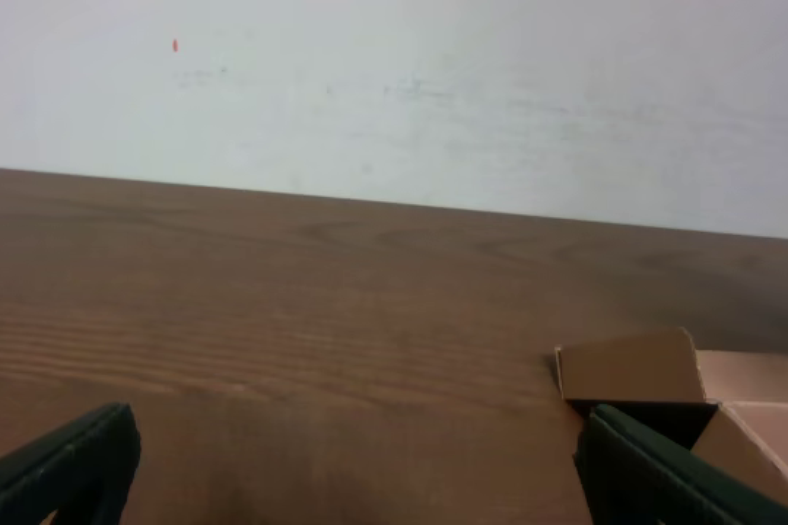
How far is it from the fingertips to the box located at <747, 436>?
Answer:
20.6 cm
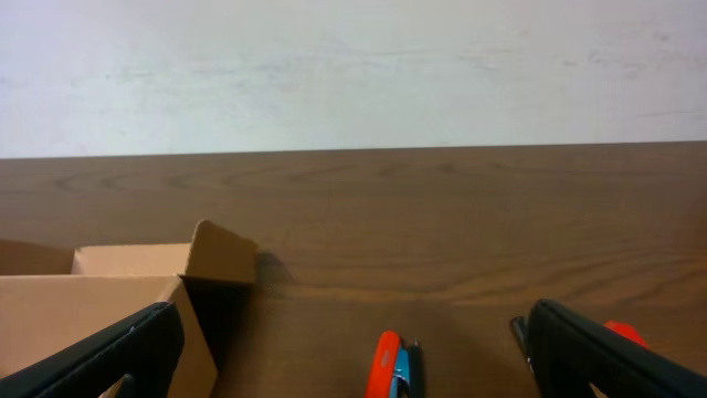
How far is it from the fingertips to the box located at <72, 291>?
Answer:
21.6 cm
